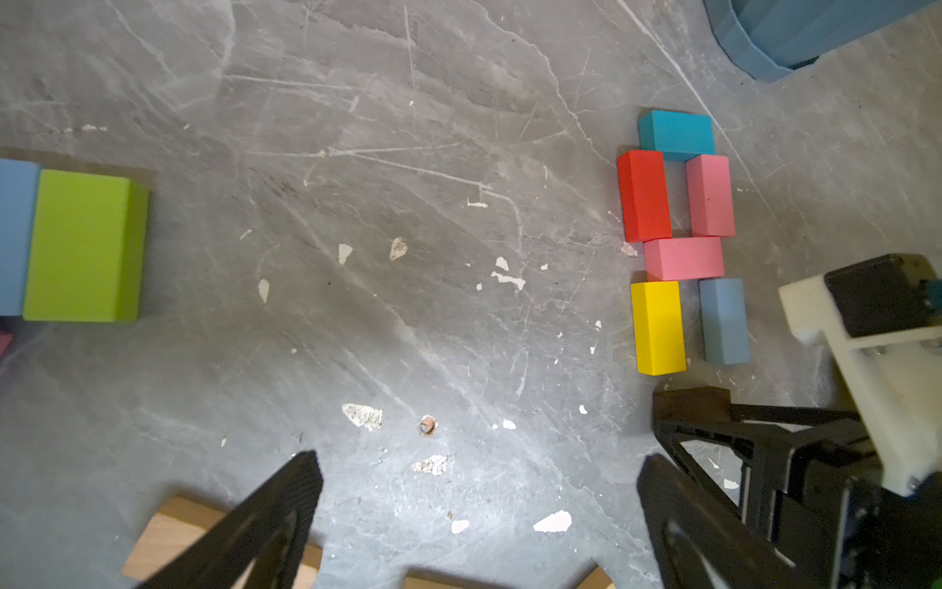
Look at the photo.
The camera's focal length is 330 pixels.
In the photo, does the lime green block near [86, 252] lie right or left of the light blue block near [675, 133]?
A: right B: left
B
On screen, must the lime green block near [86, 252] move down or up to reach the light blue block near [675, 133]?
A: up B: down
A
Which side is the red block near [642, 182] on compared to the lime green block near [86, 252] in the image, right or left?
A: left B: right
B
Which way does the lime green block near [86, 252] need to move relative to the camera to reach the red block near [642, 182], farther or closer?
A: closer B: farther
B
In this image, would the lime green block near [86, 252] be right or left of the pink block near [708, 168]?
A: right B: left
B
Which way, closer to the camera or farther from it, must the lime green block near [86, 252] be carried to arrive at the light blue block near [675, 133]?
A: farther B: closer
A
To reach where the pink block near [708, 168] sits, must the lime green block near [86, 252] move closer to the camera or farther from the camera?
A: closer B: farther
B
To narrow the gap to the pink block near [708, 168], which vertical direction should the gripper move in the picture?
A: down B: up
B
